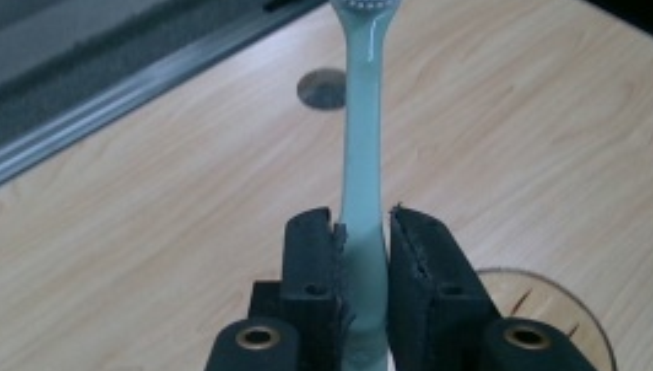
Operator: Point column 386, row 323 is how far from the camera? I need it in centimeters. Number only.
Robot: 9.7
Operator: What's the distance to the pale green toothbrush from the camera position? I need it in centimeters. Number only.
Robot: 10.0
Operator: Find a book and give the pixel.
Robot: Not in view
